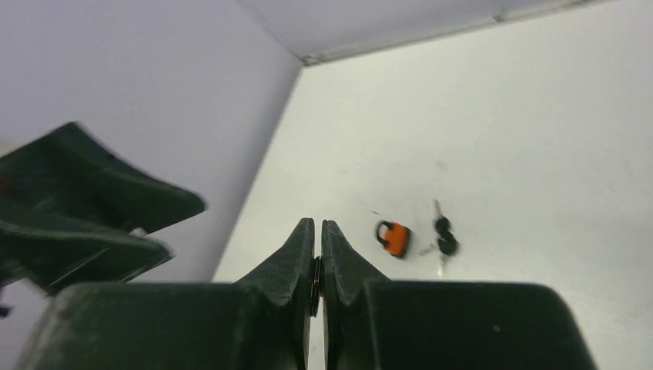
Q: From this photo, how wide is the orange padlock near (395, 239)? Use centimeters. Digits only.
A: 4.2
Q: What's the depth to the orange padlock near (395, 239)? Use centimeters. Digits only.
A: 47.2
